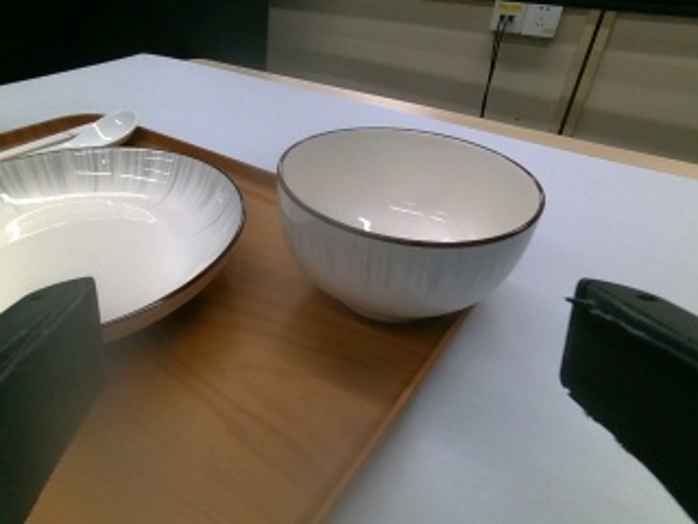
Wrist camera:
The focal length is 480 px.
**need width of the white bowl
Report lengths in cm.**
9.9cm

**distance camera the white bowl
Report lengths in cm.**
26.6cm

